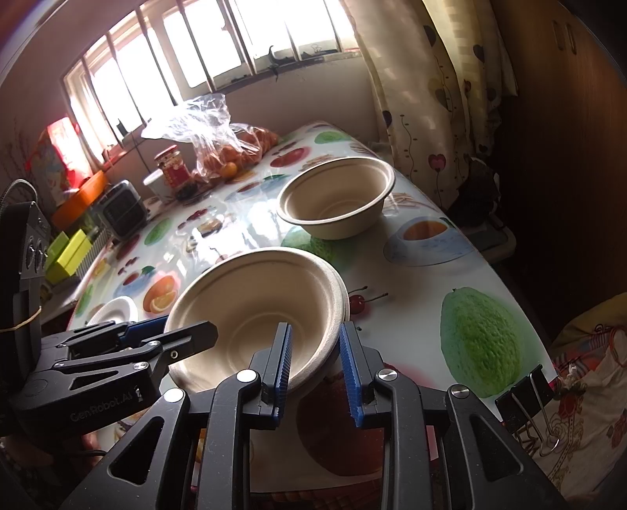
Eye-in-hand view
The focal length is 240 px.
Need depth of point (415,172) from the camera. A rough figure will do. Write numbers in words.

forty-eight centimetres

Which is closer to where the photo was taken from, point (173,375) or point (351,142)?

point (173,375)

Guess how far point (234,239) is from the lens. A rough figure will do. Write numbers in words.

thirty-two centimetres

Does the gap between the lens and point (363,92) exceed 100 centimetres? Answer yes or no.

no

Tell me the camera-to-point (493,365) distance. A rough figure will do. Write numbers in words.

thirteen centimetres

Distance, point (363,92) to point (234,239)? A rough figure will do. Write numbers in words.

sixty-five centimetres

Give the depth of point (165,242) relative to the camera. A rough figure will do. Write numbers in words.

thirty-nine centimetres

